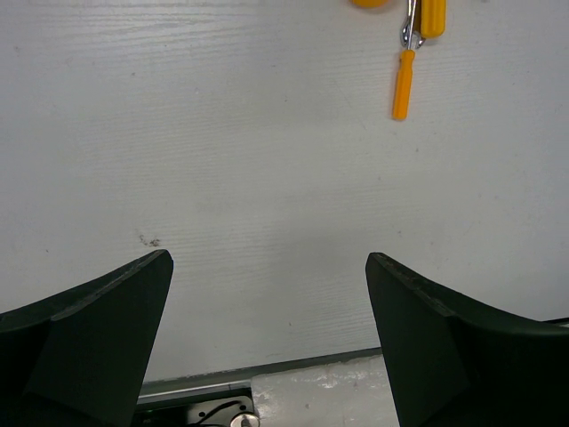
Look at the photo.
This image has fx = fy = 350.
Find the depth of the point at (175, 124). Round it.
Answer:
About 26 centimeters
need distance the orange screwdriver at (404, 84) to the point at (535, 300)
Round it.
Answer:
About 27 centimeters
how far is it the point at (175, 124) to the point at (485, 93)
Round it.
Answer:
About 25 centimeters
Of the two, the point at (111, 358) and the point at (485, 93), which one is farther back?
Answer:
The point at (485, 93)
